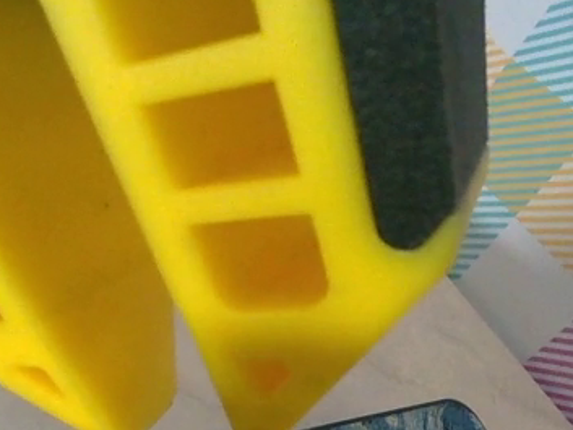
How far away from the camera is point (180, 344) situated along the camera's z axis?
38.6 centimetres

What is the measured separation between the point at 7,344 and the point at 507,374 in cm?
49.2

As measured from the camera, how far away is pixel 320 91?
0.040 meters

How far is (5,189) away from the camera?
62mm

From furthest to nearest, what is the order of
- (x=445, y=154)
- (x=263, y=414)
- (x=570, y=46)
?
(x=570, y=46) > (x=263, y=414) > (x=445, y=154)

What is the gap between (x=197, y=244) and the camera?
0.163 feet

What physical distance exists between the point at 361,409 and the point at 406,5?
15.74 inches

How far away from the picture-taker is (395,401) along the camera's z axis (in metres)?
0.428

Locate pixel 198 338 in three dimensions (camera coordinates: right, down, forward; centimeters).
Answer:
(-0.8, 1.1, 5.6)

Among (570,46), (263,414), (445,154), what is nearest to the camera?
(445,154)

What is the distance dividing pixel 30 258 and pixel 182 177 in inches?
1.04

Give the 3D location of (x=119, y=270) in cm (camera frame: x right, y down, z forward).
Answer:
(-2.1, 0.7, 7.8)

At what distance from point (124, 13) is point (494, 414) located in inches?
18.71

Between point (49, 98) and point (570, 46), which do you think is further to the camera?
point (570, 46)

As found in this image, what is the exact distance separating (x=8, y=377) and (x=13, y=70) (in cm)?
3.4

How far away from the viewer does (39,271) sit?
65 mm

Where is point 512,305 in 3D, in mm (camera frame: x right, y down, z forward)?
(182, 75, 530)

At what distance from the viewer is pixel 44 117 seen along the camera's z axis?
68 millimetres

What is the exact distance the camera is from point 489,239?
1.780ft

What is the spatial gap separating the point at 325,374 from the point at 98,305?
1.23 inches

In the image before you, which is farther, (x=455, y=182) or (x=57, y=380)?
(x=57, y=380)

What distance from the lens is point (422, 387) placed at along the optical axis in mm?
450

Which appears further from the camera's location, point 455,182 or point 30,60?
point 30,60
